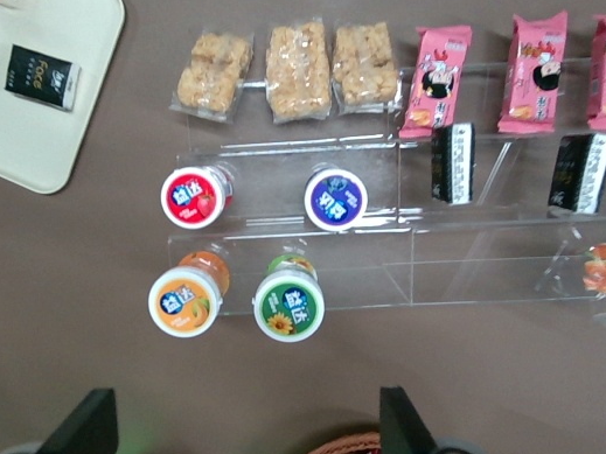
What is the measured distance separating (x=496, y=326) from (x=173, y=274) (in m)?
0.446

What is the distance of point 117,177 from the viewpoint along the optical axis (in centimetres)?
55.8

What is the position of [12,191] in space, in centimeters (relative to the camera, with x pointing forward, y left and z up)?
(55.7, 37.4, 4.5)

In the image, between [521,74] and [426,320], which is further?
[426,320]

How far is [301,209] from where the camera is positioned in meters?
0.567

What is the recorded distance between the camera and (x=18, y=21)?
1.727 ft

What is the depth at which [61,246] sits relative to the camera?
0.569 metres

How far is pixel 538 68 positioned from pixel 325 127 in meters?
0.235

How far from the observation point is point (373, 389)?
0.606 m

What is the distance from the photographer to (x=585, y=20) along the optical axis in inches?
21.33

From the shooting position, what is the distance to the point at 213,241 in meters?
0.424

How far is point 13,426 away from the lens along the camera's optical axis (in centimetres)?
60.6

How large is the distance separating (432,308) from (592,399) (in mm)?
255

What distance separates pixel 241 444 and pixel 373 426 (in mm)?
185

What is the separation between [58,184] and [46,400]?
0.305m

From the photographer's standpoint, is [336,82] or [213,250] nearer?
[213,250]

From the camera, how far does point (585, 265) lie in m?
0.425

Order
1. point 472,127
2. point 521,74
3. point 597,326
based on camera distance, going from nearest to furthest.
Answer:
point 472,127 → point 521,74 → point 597,326

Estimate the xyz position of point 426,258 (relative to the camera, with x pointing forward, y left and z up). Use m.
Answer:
(0.582, -0.157, -0.040)

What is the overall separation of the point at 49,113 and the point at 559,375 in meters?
0.742

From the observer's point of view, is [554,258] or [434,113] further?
[554,258]

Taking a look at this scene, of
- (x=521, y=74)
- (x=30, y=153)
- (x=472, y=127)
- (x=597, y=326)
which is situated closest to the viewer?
(x=472, y=127)

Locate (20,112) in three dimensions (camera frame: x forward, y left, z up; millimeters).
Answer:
(542, 351, 143)
